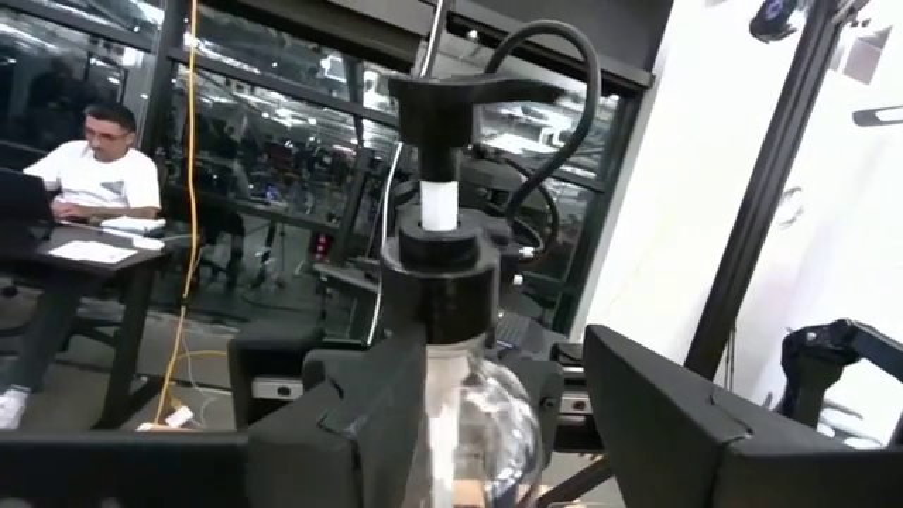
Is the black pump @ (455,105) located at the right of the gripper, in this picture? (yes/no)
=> No
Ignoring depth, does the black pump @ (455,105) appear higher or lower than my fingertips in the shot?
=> Higher
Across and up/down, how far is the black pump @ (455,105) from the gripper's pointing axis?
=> Left: 1.0 cm and up: 5.2 cm
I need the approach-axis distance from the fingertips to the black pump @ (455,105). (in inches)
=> 1 inch
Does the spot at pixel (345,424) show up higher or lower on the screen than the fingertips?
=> Lower
